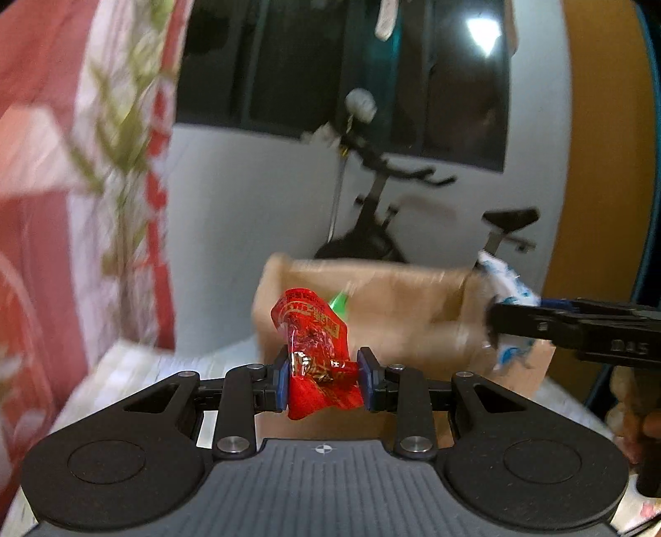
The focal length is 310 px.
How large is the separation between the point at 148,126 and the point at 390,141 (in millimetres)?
1491

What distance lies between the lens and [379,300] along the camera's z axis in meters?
0.42

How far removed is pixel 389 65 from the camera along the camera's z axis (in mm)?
1664

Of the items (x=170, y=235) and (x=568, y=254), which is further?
(x=170, y=235)

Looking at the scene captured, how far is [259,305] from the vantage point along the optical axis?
0.777 ft

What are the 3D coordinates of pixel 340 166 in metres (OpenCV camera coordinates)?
(0.057, -0.596, 1.749)

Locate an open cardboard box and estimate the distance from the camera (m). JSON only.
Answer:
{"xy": [397, 306], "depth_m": 0.431}

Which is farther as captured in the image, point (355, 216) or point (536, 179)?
point (355, 216)

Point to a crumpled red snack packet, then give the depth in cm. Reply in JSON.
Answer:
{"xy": [316, 331], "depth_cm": 14.9}

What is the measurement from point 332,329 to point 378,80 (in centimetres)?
203.3

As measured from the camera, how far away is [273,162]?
4.470 ft

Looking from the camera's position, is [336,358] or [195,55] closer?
[336,358]

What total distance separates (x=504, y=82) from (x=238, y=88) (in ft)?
4.29

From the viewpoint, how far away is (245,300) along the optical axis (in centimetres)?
141.8

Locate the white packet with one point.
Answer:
(507, 285)

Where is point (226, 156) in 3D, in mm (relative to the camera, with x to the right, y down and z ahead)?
(-418, -455, 1150)

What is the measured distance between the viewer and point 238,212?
126.9cm

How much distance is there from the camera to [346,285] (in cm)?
40.9

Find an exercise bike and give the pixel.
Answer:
(393, 215)

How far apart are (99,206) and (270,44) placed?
1386 millimetres

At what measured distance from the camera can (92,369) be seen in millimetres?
426
